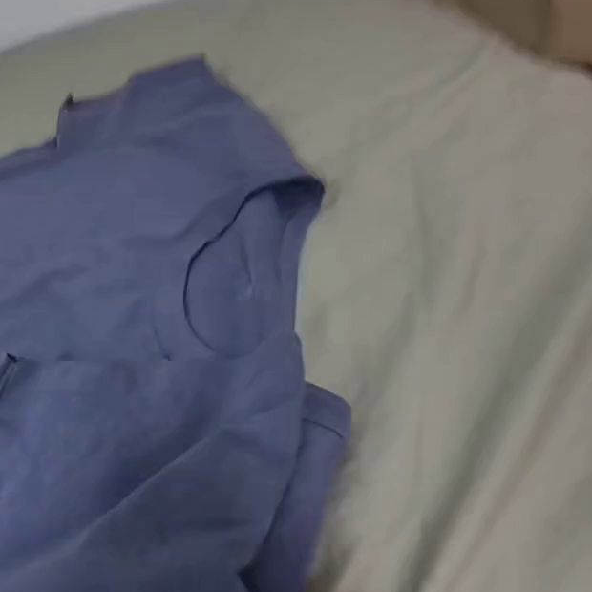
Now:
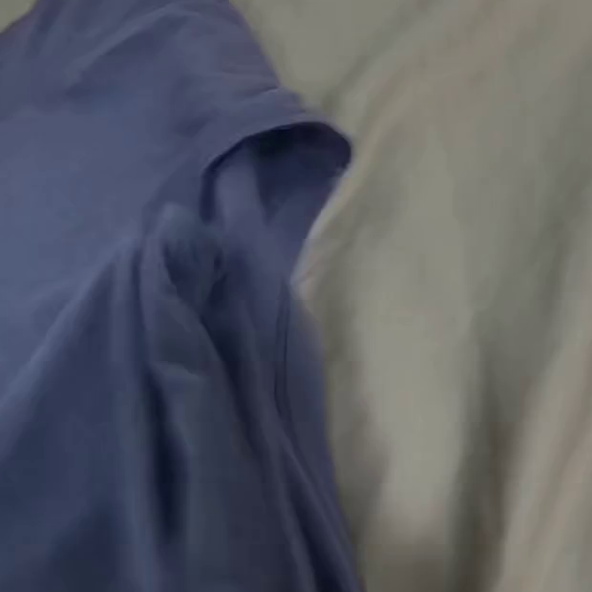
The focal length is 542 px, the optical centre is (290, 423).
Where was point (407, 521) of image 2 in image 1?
[359, 577]
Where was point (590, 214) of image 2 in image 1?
[514, 395]
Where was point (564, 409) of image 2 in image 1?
[472, 520]
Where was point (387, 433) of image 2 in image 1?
[353, 519]
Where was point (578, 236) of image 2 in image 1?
[502, 409]
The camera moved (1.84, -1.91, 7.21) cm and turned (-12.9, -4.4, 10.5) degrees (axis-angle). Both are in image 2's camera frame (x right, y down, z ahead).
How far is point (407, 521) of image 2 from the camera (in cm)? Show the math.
Match in image 1: (359, 577)
Lens distortion: small
Without the rotation = (359, 577) rotated by (12.9, 4.4, -10.5) degrees = (414, 434)
Parallax in y = 434 - 521 = -87 px
Pixels from centre = 434 - 423 = 11 px
Depth = (focal length × move down - pixels from centre × move ahead) / parallax = (542 × (-1.91) - 11 × 7.21) / (-87) = (-1035.22 - 79.31) / (-87) = -1114.53 / (-87) = 12.8 cm
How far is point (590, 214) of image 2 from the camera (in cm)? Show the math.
Match in image 1: (514, 395)
Lens distortion: too large to triangulate
Depth by eye ≈ 14.4 cm
